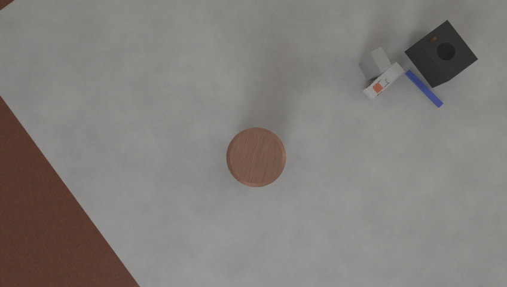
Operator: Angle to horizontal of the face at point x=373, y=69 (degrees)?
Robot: 90
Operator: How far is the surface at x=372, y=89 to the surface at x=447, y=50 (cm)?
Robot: 10.9
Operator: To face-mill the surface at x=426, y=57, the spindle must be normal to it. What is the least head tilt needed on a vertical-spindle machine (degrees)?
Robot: 90
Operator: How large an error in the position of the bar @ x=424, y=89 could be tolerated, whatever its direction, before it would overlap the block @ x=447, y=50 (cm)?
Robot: 0.6
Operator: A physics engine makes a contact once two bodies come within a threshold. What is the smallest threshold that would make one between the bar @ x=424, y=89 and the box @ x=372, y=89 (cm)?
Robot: 0.5
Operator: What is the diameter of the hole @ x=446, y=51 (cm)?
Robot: 2.4
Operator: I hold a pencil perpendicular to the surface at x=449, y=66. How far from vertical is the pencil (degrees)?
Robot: 0
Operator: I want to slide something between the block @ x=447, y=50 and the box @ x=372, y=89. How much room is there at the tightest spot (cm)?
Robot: 2.3
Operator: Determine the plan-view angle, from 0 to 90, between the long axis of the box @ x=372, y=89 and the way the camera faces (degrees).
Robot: 45
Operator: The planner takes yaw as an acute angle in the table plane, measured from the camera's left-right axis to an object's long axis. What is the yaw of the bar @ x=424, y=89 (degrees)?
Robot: 46
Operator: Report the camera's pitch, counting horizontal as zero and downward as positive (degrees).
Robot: 86
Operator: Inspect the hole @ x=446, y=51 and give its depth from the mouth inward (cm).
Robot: 1.1
